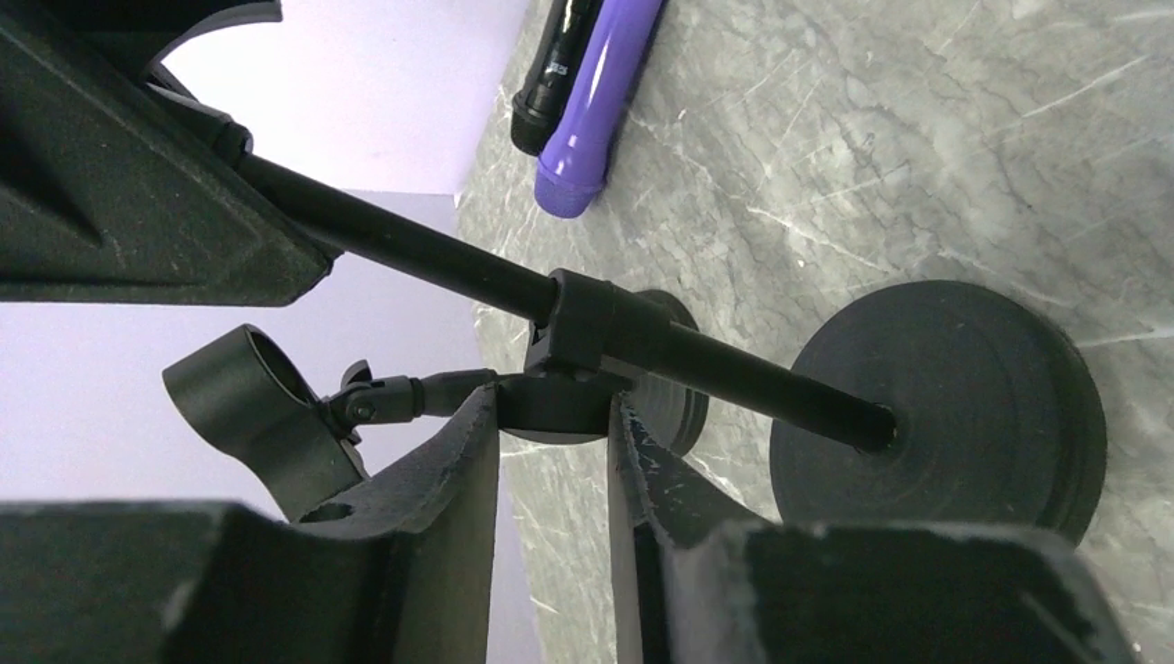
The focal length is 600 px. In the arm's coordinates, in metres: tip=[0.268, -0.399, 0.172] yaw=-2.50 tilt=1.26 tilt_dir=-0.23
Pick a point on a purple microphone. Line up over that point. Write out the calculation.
Purple microphone: pixel (572, 159)
Going straight down, the gripper lands at: (739, 391)
Gap right in the image ≈ -0.242 m
Gap up in the image ≈ 0.119 m
Image right, in the arm's axes = (cos(yaw), sin(yaw)) = (cos(-2.50), sin(-2.50)) = (-0.801, -0.598)
Image up, in the arm's axes = (-sin(yaw), cos(yaw)) = (0.598, -0.801)
Move = gap right * image right + gap up * image up = -0.242 * (-0.801, -0.598) + 0.119 * (0.598, -0.801) = (0.265, 0.049) m
Goal = tip + move = (0.268, -0.399) + (0.265, 0.049) = (0.533, -0.350) m
Distance to move = sqrt(0.265^2 + 0.049^2) = 0.269 m
Already lined up (within 0.02 m)? 0.269 >= 0.02, so no
